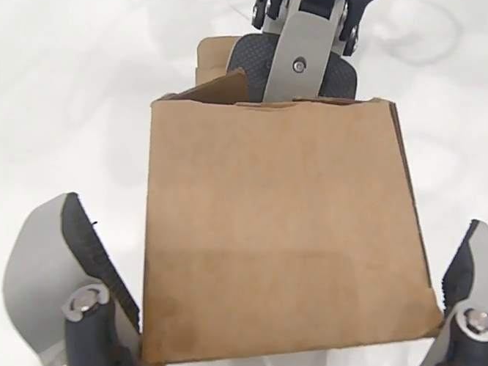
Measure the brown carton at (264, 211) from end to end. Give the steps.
Physical size ≈ 8.2 cm
Edges: (146, 225), (411, 196)
Size in the image = √((411 − 146)² + (225 − 196)²) = 267 px
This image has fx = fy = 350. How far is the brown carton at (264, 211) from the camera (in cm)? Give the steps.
Distance from the camera = focal length × physical size ÷ size in the image = 350 × 8.2 ÷ 267 = 10.7 cm
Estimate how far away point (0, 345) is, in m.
0.152
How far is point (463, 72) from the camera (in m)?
0.241
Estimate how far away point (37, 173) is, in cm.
18.5
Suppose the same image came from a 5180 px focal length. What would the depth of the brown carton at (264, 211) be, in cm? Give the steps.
Distance from the camera = focal length × physical size ÷ size in the image = 5180 × 8.2 ÷ 267 = 159.1 cm
